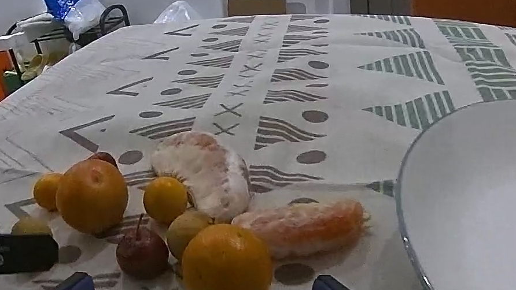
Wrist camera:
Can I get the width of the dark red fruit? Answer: Approximately 0.026 m
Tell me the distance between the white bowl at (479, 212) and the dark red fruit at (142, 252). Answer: Approximately 0.173 m
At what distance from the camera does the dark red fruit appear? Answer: Approximately 0.203 m
